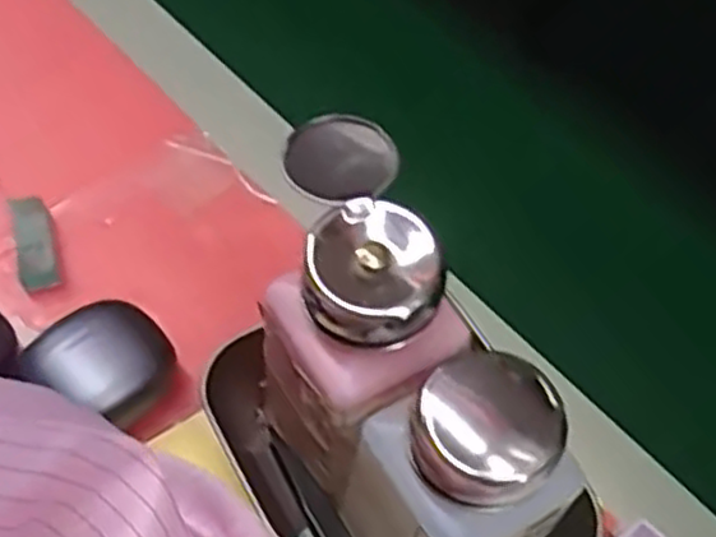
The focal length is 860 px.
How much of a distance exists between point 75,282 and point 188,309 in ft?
0.168

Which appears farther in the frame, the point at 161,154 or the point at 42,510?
the point at 161,154

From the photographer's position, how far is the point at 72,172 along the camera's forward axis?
1.337 feet

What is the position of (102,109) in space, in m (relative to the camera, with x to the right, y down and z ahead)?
(-0.124, -0.077, 0.425)

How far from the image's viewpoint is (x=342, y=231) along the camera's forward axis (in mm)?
240

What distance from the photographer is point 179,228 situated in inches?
16.11

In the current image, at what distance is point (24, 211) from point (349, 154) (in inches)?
7.88

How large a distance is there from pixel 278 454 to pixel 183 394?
45mm

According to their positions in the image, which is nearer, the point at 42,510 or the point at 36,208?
the point at 42,510

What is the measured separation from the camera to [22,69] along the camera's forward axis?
1.421 ft

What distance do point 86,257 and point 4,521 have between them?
0.828ft

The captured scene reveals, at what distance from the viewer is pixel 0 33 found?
1.453 feet

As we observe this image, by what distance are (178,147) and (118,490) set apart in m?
0.273

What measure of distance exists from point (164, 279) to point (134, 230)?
0.089ft

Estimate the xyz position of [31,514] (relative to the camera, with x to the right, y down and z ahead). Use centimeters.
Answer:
(-6.1, 4.6, 15.8)

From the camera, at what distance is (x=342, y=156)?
25.5 centimetres

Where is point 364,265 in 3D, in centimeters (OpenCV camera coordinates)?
(0.2, 0.0, 23.4)

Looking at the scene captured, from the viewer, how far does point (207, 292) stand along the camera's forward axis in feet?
1.322

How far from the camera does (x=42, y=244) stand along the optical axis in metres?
0.371

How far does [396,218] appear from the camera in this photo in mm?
244
